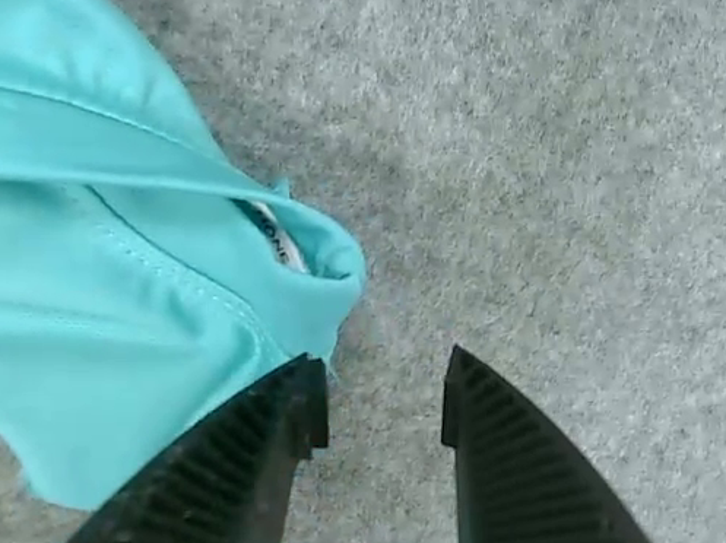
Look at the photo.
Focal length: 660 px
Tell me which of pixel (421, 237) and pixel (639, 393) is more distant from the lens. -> pixel (639, 393)
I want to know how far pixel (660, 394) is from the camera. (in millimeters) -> 275
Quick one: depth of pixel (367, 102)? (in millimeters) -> 196
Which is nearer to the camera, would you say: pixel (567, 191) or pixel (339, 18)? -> pixel (339, 18)
